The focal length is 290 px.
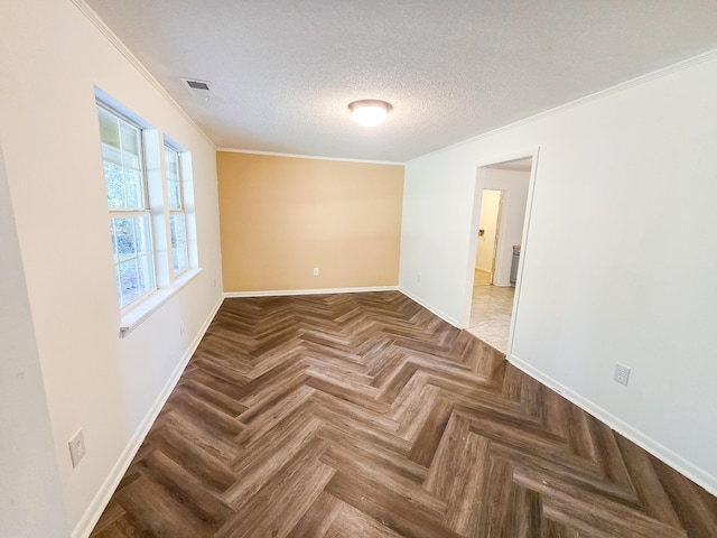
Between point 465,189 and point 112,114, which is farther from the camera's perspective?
point 465,189

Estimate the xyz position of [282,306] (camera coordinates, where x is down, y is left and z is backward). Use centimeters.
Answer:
(57, 114, -442)

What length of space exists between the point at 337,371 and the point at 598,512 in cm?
187

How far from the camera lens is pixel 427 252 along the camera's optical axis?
15.0 feet

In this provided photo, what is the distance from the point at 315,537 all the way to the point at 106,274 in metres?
1.63

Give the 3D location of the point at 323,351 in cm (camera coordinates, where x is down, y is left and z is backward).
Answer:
(86, 37, -305)

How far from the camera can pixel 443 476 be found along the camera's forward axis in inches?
64.9

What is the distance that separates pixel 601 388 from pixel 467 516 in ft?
4.89

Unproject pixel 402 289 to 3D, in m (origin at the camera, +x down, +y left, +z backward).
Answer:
(0.39, -0.83, -5.48)

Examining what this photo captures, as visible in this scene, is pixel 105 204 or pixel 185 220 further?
pixel 185 220

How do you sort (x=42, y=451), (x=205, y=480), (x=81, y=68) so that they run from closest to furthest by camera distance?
(x=42, y=451) → (x=81, y=68) → (x=205, y=480)

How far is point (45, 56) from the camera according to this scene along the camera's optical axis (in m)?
1.11

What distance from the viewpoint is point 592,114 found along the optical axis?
2160 mm

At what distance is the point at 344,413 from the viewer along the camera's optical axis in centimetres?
214

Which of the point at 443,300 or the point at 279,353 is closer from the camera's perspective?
the point at 279,353

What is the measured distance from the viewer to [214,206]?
4.20 metres

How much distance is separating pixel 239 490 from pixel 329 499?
479 millimetres

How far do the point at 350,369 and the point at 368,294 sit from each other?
258cm

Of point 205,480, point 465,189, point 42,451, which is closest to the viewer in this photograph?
point 42,451

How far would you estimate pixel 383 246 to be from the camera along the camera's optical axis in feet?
17.7

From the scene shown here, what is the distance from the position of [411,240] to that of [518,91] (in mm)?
3075

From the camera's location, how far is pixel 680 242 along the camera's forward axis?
172 cm

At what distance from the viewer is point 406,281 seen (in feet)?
17.5
